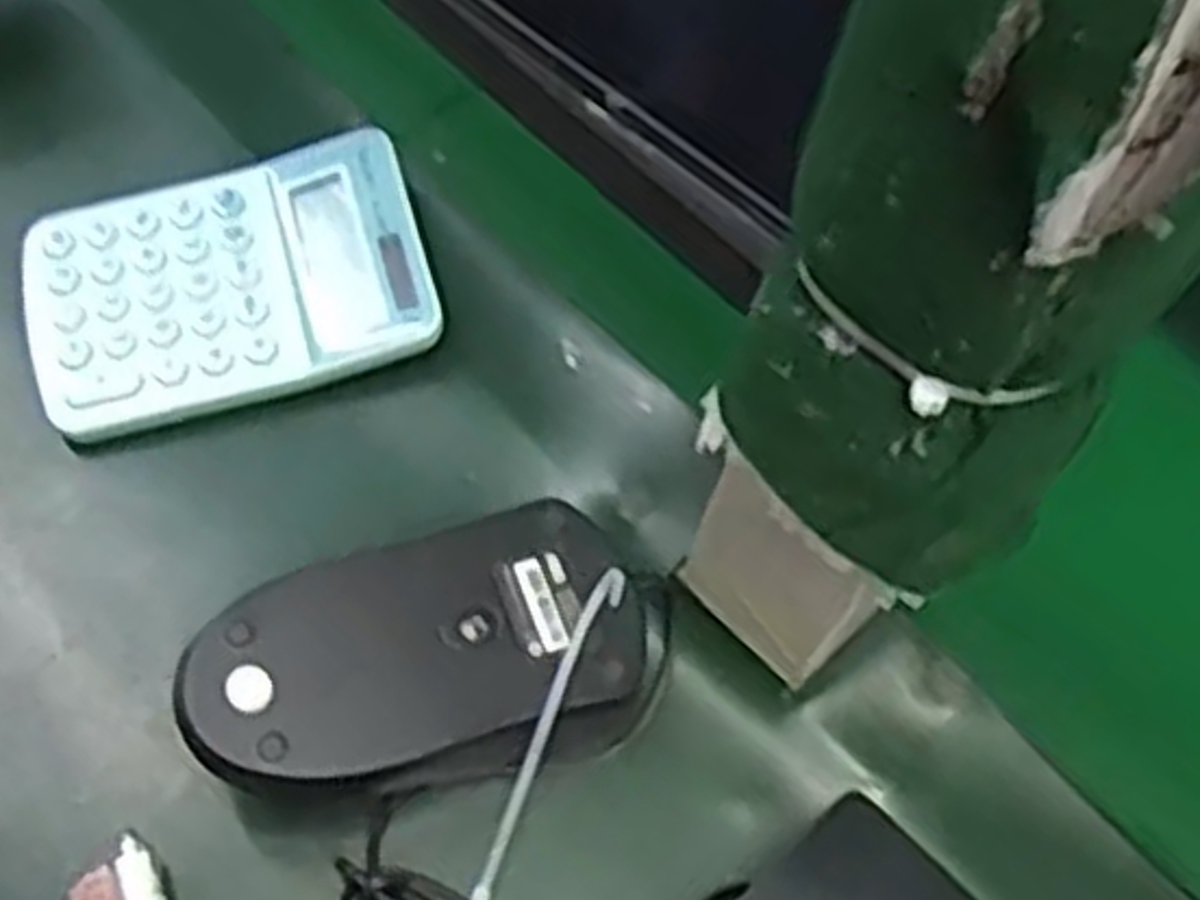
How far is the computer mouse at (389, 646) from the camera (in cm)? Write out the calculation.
Opposite edges: (181, 734), (657, 597)
Real size: about 12.3 cm
Size in pixels = sqrt((657 - 181)^2 + (734 - 597)^2) = 495 px
Focal length: about 1430 px
Distance from the camera = focal length * real size / size in pixels = 1430 * 12.3 / 495 = 35.5 cm
